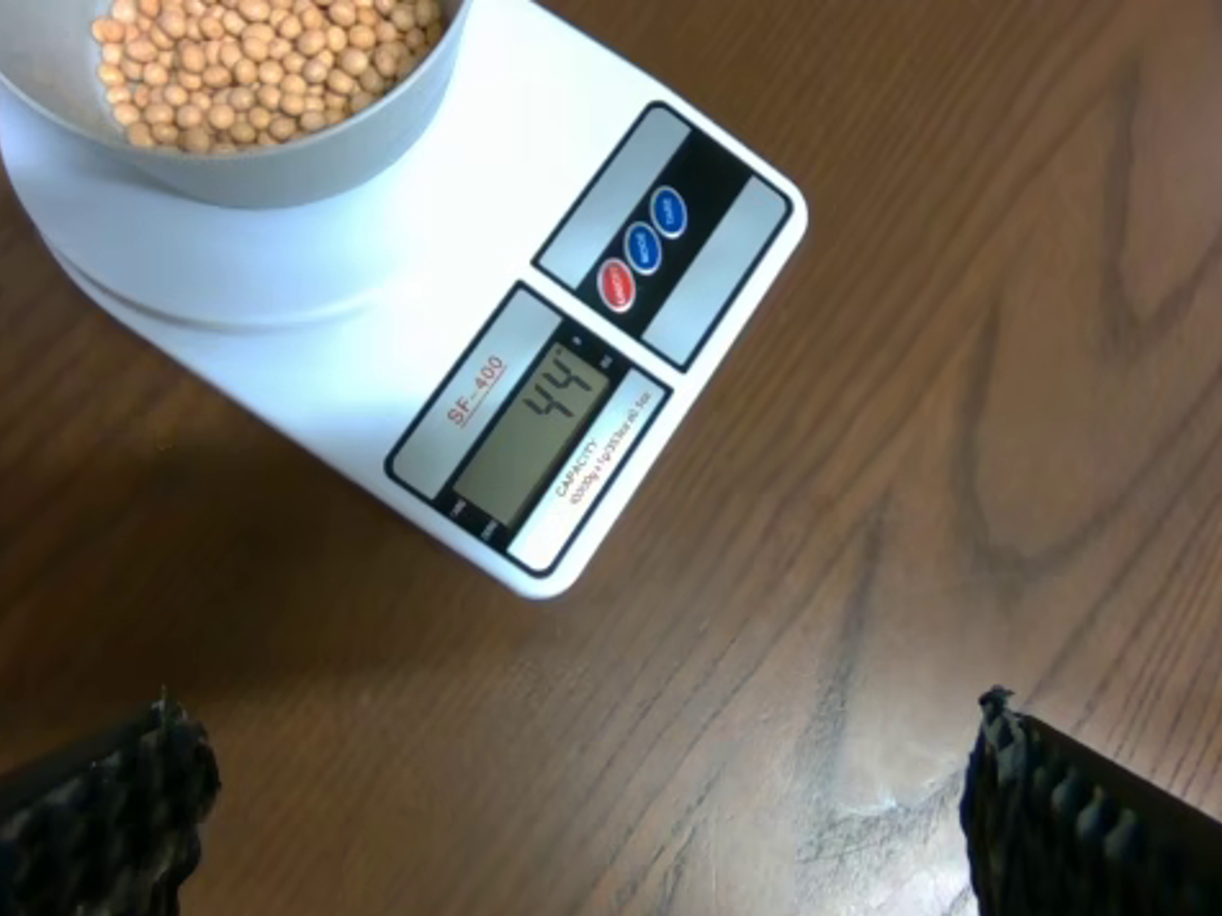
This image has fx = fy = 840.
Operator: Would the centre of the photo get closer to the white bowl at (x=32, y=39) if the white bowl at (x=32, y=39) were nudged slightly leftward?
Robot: no
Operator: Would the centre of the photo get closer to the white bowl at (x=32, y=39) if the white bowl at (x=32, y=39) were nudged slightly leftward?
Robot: no
